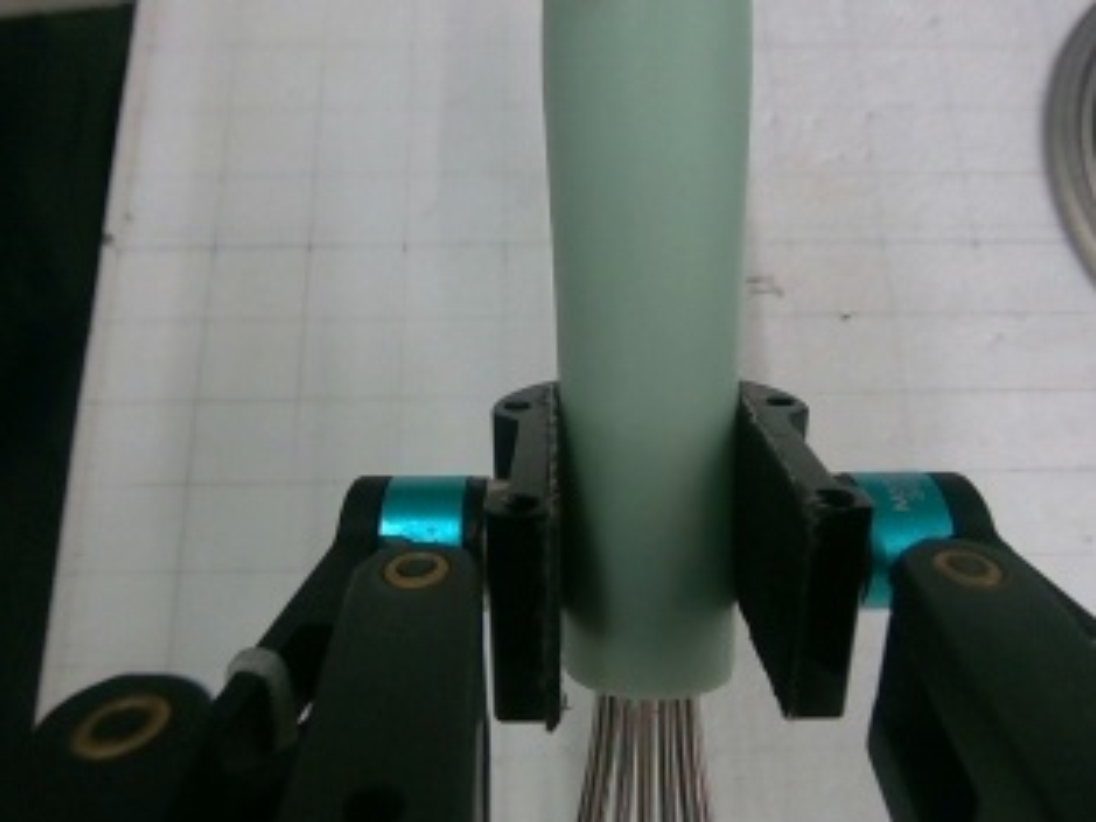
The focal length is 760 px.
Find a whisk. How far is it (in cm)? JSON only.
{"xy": [642, 795], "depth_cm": 8.9}
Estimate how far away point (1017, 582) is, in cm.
6.6
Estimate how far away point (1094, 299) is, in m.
0.188
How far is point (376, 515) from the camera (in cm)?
8.3
